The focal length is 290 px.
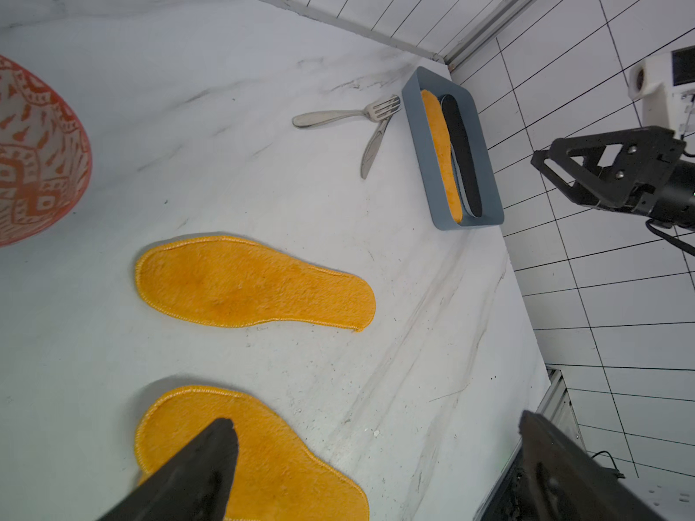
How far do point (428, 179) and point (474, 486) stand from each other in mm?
444

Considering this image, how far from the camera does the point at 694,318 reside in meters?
0.445

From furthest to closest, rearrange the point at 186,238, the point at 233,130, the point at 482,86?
the point at 482,86 → the point at 233,130 → the point at 186,238

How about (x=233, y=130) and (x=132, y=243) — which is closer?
(x=132, y=243)

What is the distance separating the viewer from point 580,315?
57.1 cm

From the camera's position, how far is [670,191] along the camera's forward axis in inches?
9.07

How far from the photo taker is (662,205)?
0.236 metres

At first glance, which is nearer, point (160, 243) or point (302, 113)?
point (160, 243)

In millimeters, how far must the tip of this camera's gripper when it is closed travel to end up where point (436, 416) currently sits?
362

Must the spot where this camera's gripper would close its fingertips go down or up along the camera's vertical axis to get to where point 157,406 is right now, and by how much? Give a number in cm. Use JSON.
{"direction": "down", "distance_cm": 5.0}

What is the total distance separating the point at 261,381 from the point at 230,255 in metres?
0.115

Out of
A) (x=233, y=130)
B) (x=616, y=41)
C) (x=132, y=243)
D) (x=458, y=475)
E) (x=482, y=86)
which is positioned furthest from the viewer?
(x=482, y=86)

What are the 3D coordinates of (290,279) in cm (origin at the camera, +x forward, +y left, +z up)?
(31.3, 5.8, -1.9)

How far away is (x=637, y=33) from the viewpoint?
1.429 ft

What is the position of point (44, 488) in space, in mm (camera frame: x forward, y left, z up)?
(196, 187, -132)

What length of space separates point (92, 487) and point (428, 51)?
2.519 feet

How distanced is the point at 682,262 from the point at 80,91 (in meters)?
0.803

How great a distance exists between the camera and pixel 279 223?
0.326m

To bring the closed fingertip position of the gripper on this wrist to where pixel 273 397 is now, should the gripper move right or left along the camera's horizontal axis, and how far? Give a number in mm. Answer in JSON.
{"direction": "left", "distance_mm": 77}

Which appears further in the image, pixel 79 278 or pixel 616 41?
pixel 616 41

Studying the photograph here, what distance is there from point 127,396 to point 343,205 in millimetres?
272

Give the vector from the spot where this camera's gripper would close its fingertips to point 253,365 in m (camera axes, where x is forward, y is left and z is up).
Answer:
(0.187, 0.094, -0.041)

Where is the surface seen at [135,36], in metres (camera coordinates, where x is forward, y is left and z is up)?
(0.280, 0.190, 0.189)

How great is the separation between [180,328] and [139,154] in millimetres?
142

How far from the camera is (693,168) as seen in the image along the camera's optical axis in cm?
23.0

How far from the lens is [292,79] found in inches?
14.70

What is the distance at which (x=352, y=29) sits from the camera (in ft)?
1.521
